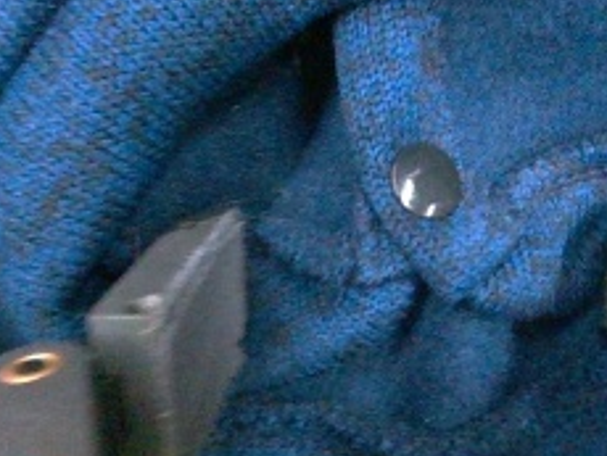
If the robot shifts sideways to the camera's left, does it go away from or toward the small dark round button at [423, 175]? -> Away from.
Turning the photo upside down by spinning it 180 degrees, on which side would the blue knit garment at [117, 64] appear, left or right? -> Right.
